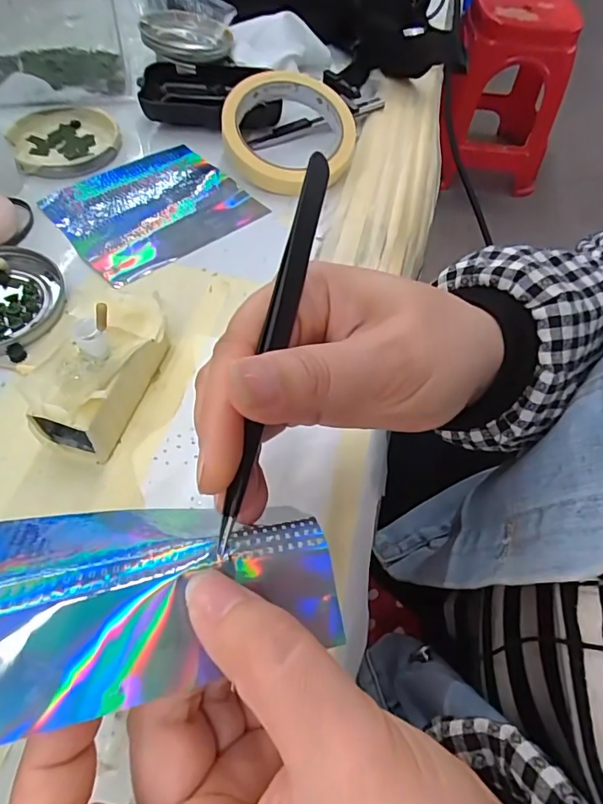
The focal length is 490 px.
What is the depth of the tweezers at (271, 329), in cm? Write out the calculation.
Edge pixels: (325, 157), (217, 551)
Physical span across the line of sight ~ 12.8 cm
Span in pixels = sqrt((325 - 217)**2 + (551 - 157)**2) = 409 px
Distance from the camera = focal length * physical span / span in pixels = 490 * 12.8 / 409 = 15.3 cm
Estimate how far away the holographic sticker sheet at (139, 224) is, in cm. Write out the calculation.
Edge pixels: (39, 202), (268, 212)
Physical span across the line of sight ~ 16.0 cm
Span in pixels = sqrt((268 - 39)**2 + (212 - 202)**2) = 229 px
Distance from the camera = focal length * physical span / span in pixels = 490 * 16.0 / 229 = 34.2 cm
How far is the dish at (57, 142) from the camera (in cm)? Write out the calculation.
Edge pixels: (8, 142), (121, 134)
Physical span across the line of sight ~ 8.6 cm
Span in pixels = sqrt((121 - 8)**2 + (142 - 134)**2) = 113 px
Distance from the camera = focal length * physical span / span in pixels = 490 * 8.6 / 113 = 37.3 cm
